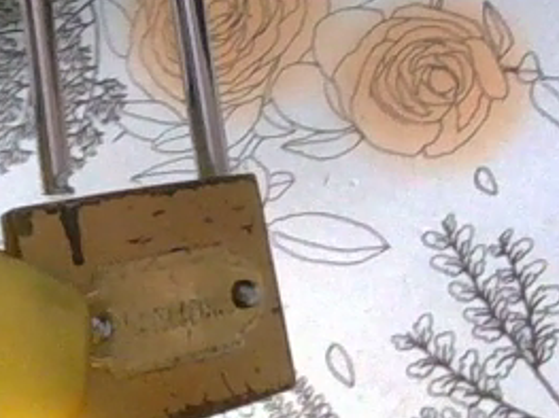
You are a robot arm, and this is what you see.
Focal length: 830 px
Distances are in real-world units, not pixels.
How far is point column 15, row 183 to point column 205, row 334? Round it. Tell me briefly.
Estimated: 0.09 metres.

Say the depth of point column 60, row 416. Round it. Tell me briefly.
Estimated at 0.08 metres.

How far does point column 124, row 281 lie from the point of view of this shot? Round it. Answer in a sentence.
It's 0.09 metres away.

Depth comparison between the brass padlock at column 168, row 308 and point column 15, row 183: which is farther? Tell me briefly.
Looks like point column 15, row 183.

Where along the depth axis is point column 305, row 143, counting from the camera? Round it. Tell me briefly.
Approximately 0.15 metres.

